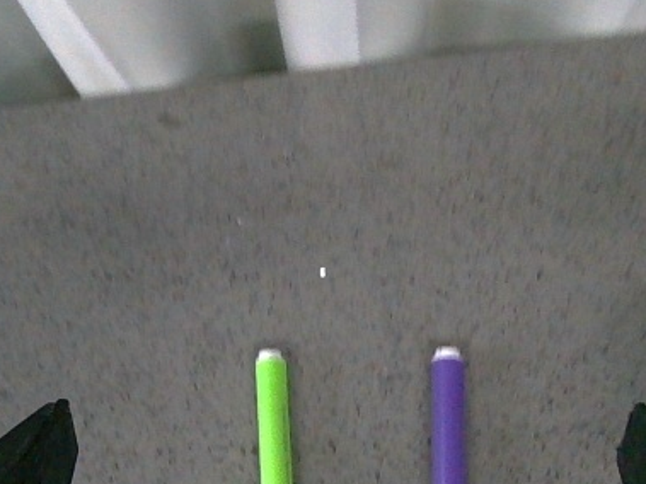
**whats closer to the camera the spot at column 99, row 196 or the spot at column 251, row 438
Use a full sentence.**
Looking at the spot at column 99, row 196 and the spot at column 251, row 438, what sits nearer the lens is the spot at column 251, row 438.

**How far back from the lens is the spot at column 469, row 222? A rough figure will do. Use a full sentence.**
The spot at column 469, row 222 sits 38 centimetres from the camera.

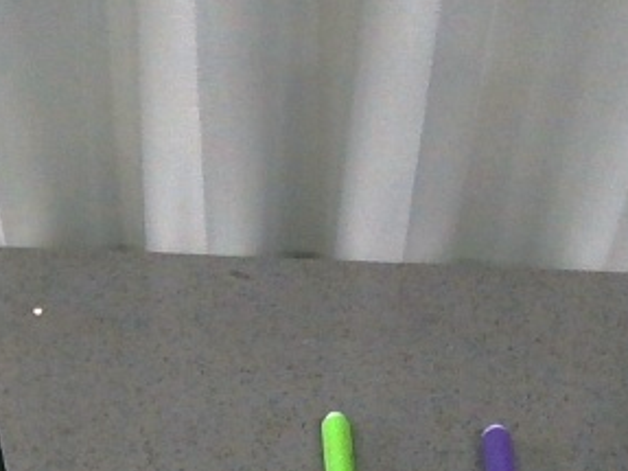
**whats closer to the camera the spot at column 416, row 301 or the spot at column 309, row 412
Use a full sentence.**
Looking at the spot at column 416, row 301 and the spot at column 309, row 412, what sits nearer the lens is the spot at column 309, row 412.

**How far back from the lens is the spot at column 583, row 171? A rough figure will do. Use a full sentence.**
The spot at column 583, row 171 sits 65 centimetres from the camera.

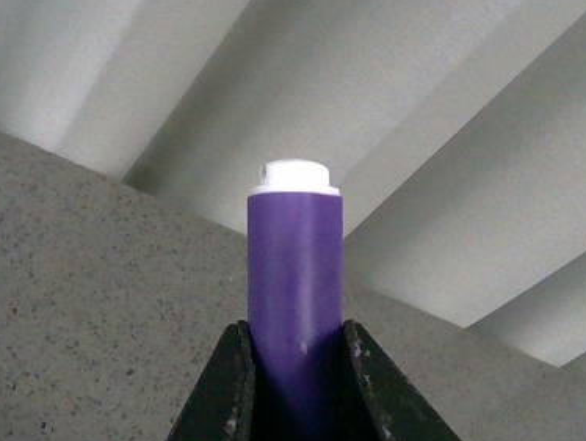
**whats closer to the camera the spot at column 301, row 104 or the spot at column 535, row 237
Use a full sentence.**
Looking at the spot at column 301, row 104 and the spot at column 535, row 237, what sits nearer the lens is the spot at column 301, row 104.

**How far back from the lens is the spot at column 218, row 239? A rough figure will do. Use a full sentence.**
The spot at column 218, row 239 sits 39 centimetres from the camera.

